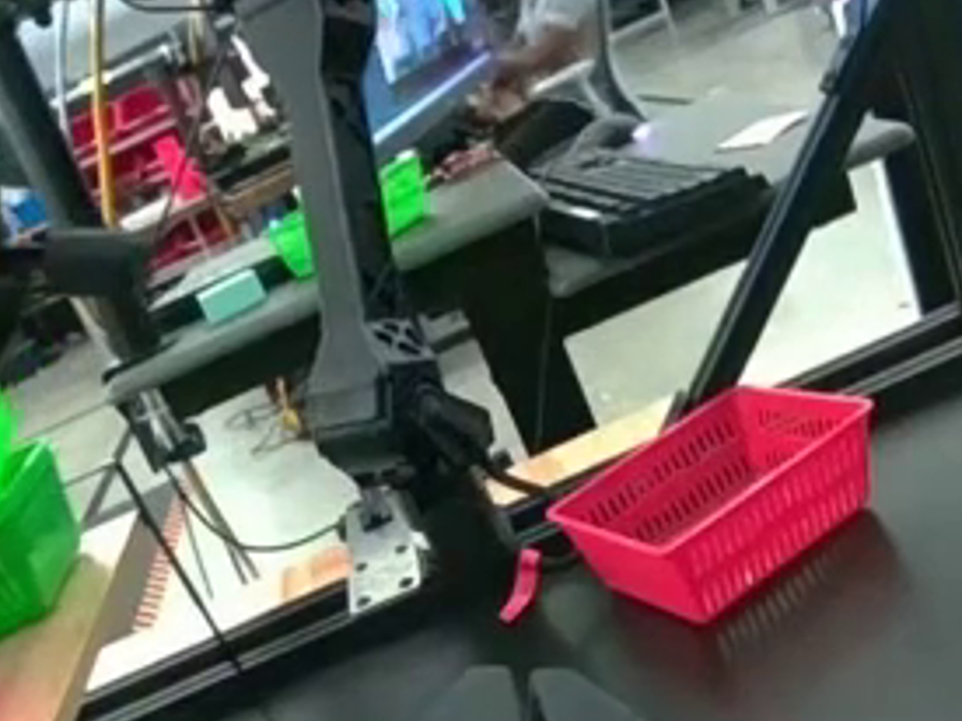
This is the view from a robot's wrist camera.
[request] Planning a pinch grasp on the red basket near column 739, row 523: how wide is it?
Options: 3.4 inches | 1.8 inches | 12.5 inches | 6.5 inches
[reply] 6.5 inches
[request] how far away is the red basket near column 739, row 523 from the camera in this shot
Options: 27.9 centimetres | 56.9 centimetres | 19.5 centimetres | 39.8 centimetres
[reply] 56.9 centimetres
